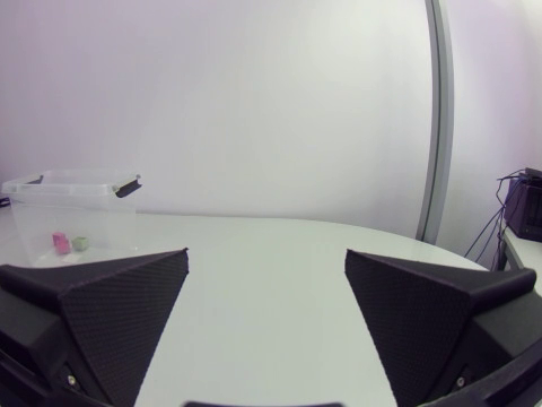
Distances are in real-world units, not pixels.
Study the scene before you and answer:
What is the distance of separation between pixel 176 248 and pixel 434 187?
70.0 cm

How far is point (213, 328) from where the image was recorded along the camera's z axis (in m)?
0.322

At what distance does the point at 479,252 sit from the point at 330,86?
1.049 meters

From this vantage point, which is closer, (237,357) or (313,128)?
(237,357)

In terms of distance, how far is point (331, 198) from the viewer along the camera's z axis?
33.17 inches

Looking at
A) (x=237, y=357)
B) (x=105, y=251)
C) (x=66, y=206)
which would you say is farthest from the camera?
(x=105, y=251)

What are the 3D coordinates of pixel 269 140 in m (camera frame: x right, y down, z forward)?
(-0.005, -0.190, 0.765)

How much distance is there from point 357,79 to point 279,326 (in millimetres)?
748

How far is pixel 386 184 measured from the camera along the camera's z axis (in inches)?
33.48

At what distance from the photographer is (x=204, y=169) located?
76.8cm

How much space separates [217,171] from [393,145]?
0.604 metres

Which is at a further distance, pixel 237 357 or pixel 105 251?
pixel 105 251

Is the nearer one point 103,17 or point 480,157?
point 103,17

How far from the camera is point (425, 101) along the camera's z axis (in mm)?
774

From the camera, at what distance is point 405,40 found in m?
0.699

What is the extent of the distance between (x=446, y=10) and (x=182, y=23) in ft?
2.627

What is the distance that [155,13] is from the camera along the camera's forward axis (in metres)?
0.590

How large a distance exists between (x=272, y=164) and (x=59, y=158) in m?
0.781

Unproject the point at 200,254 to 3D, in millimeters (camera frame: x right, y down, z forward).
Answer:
(-153, 113, 539)

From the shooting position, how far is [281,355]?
28.1 centimetres

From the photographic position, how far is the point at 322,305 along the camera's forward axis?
15.17 inches

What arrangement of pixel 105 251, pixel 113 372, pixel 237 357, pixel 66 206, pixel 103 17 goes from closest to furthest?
pixel 113 372
pixel 237 357
pixel 66 206
pixel 105 251
pixel 103 17

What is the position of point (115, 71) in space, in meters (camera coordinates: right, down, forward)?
(-0.500, -0.416, 0.634)
